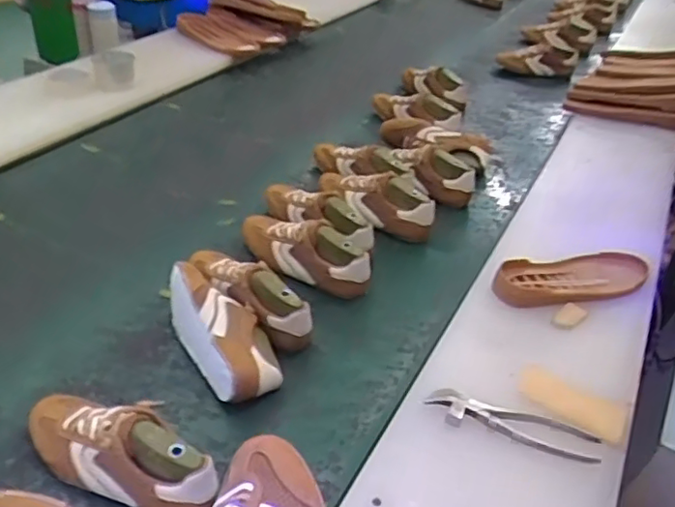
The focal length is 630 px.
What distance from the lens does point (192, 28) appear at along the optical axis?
176.5 centimetres

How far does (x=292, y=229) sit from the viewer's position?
3.295 ft

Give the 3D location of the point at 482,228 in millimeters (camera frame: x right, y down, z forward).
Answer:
(267, -45, 1157)

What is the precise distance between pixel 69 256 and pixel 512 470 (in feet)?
2.405

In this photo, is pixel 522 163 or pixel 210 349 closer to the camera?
pixel 210 349

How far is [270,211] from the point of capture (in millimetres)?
1119

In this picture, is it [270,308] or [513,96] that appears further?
[513,96]

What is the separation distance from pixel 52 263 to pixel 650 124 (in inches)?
50.27

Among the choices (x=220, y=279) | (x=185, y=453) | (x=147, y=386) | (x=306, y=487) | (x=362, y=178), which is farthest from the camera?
(x=362, y=178)

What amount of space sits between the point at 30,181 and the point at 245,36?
0.834 metres

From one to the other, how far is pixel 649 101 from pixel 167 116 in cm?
111.0

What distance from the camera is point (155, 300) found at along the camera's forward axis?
931mm

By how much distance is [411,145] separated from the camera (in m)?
1.319

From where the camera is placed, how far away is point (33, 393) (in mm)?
779

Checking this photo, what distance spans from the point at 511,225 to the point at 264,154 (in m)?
0.526

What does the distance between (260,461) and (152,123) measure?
1070 millimetres

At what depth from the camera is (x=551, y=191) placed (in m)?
1.256

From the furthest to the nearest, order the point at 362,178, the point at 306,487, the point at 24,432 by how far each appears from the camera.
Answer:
the point at 362,178, the point at 24,432, the point at 306,487

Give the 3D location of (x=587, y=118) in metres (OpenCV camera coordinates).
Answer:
(0.571, -0.308, 1.434)

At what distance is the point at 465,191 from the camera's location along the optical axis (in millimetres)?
1197

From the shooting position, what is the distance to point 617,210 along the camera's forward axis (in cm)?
124.3

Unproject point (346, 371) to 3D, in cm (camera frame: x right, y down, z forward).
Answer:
(1.2, 15.8, 84.4)

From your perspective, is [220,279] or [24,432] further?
[220,279]
